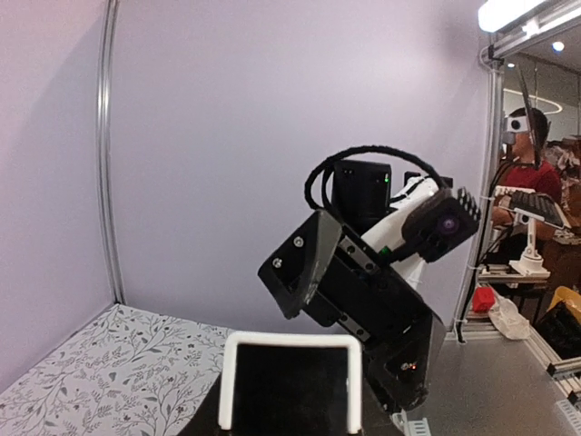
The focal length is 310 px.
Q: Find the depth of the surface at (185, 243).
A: 80.8 centimeters.
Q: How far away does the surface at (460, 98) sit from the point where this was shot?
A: 62.6 centimeters.
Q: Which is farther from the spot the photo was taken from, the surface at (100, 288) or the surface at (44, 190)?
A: The surface at (100, 288).
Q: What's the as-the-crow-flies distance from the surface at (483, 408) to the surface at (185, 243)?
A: 82.3 centimeters.
